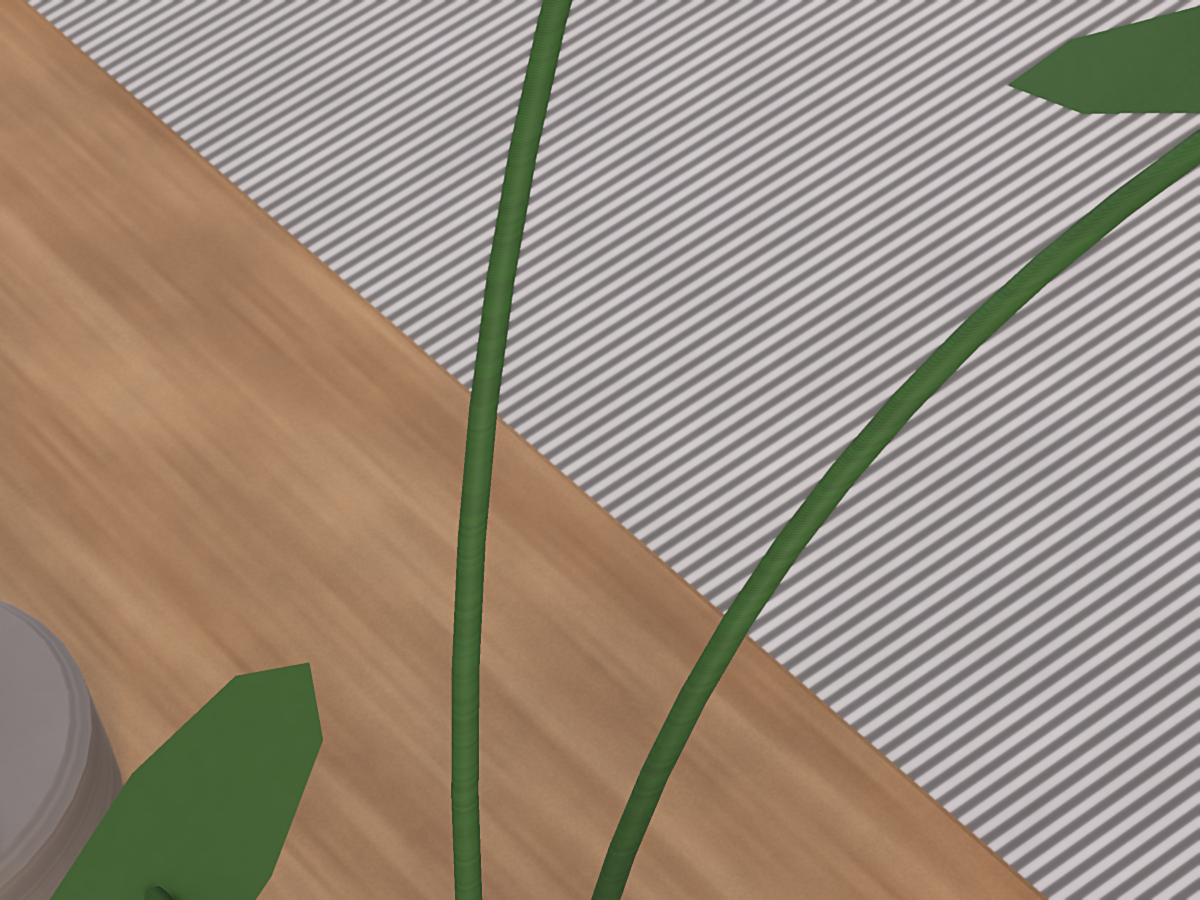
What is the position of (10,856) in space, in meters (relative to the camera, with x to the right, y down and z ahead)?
(-0.130, 0.089, 0.908)

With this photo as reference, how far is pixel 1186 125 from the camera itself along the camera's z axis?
89.95 inches

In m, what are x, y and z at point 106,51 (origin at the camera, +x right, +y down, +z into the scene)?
(-0.302, -0.244, 2.527)

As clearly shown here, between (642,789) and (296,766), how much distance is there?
0.107 m

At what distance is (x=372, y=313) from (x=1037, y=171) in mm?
1257

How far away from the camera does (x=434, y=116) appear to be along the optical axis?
241.9 centimetres

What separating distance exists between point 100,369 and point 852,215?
124.7 centimetres

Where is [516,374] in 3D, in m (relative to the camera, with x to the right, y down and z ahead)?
(-0.045, -0.041, 2.245)

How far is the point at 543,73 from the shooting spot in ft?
1.817

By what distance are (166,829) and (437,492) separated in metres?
0.342

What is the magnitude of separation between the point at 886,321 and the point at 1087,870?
0.403 metres

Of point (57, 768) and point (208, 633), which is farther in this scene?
point (208, 633)

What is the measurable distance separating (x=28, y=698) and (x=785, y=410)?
49.87 inches

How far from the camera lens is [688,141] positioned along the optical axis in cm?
235.8

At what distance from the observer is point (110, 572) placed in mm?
1016

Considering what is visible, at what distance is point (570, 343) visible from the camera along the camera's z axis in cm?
225.4

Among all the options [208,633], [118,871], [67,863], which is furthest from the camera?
[208,633]

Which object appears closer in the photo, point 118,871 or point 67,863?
point 118,871

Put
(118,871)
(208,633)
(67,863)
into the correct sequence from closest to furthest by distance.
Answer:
1. (118,871)
2. (67,863)
3. (208,633)

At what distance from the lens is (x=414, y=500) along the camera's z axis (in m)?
1.014

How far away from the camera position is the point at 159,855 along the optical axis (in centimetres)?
68.0

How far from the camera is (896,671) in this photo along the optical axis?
2036 millimetres
